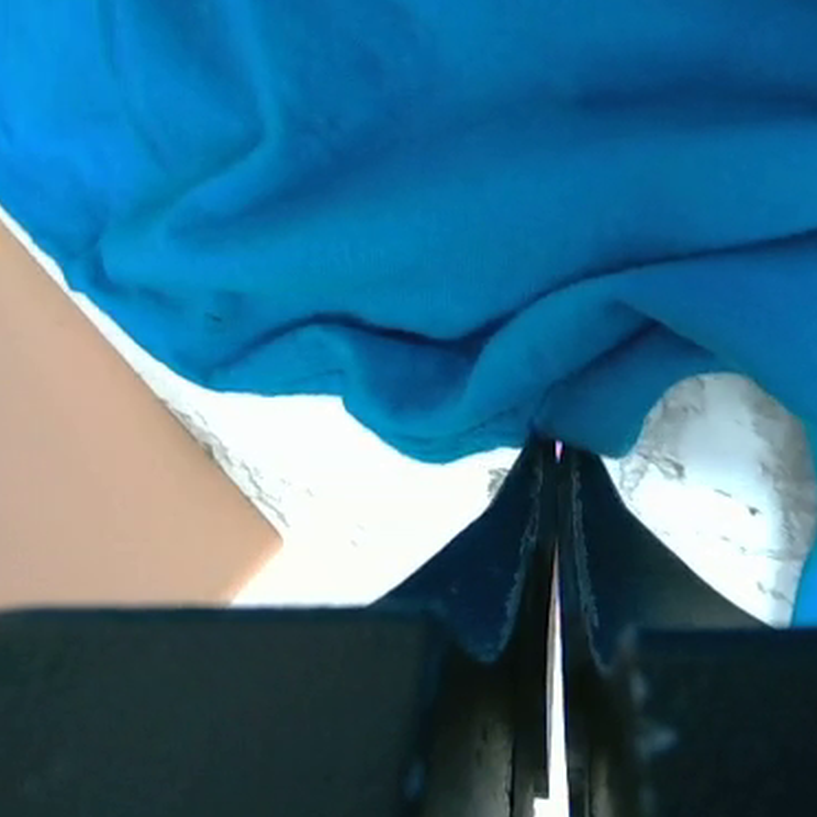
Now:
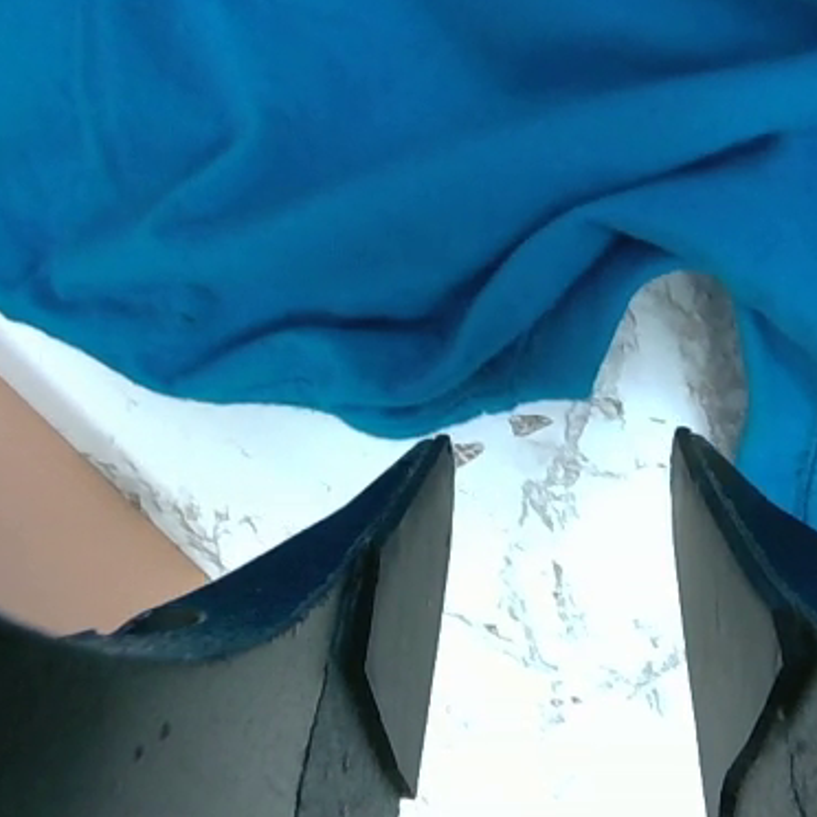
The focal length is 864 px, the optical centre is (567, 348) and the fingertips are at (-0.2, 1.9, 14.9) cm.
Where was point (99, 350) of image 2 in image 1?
[139, 336]
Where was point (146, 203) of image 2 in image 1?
[175, 195]
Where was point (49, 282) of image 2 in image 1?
[101, 260]
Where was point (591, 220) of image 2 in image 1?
[619, 298]
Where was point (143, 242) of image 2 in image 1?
[161, 245]
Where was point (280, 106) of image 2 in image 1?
[306, 109]
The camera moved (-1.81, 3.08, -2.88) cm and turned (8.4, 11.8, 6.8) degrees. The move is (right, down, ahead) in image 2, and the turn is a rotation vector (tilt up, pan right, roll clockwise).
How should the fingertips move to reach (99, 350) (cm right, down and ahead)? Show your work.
Match in image 1: (139, 336)
Lens distortion: small
Corrected for the turn = (139, 336) rotated by (-8.4, -11.8, -6.8) degrees = (-110, 542)
Shift in x = -110 - 99 = -209 px
Pixels from centre = -110 - 567 = -677 px
Depth = (focal length * move right - pixels from centre * move ahead) / shift = (864 * (-1.81) - (-677) * (-2.88)) / (-209) = (-1563.84 - 1949.76) / (-209) = -3513.6 / (-209) = 16.8 cm
Right of the camera = (x - centre x) * depth / focal length = (99 - 567) * 16.8 / 864 = -9.1 cm
Down from the camera = (y - centre y) * depth / focal length = (350 - 348) * 16.8 / 864 = 0.0 cm
Offset = (right, down, depth) - fingertips = (-9.1, 0.0, 16.8) - (-0.2, 1.9, 14.9) = (-8.9, -1.9, 1.9) cm
Between the fingers? no
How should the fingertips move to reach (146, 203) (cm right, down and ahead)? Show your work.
Match in image 1: (175, 195)
Lens distortion: small
Corrected for the turn = (175, 195) rotated by (-8.4, -11.8, -6.8) degrees = (-69, 376)
Shift in x = -69 - 146 = -215 px
Pixels from centre = -69 - 567 = -636 px
Depth = (focal length * move right - pixels from centre * move ahead) / shift = (864 * (-1.81) - (-636) * (-2.88)) / (-215) = (-1563.84 - 1831.68) / (-215) = -3395.52 / (-215) = 15.8 cm
Right of the camera = (x - centre x) * depth / focal length = (146 - 567) * 15.8 / 864 = -7.7 cm
Down from the camera = (y - centre y) * depth / focal length = (203 - 348) * 15.8 / 864 = -2.7 cm
Offset = (right, down, depth) - fingertips = (-7.7, -2.7, 15.8) - (-0.2, 1.9, 14.9) = (-7.5, -4.6, 0.9) cm
Between the fingers? no
